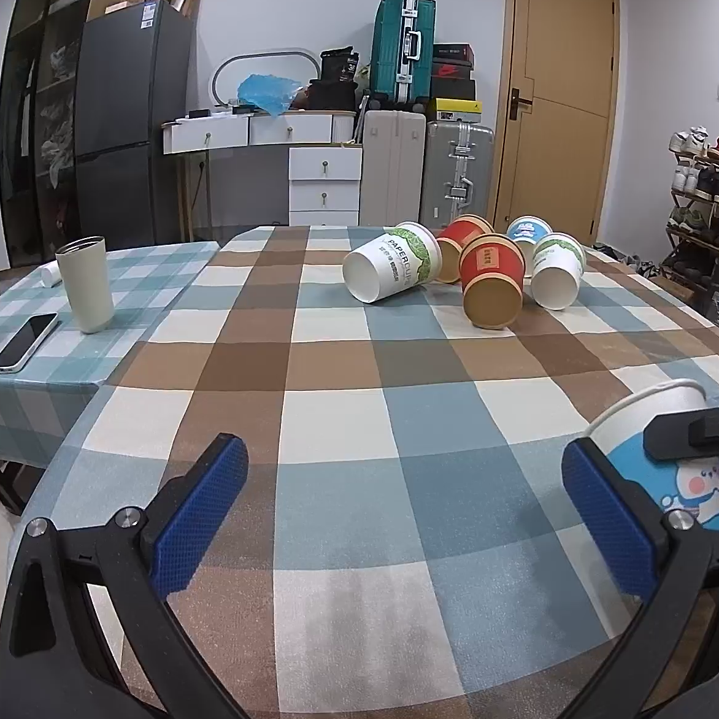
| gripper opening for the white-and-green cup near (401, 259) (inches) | 3 |
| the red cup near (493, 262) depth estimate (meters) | 0.38 |
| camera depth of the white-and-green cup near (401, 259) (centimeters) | 41 |
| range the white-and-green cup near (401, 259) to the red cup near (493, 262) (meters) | 0.10 |
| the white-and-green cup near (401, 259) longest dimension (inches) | 5 |
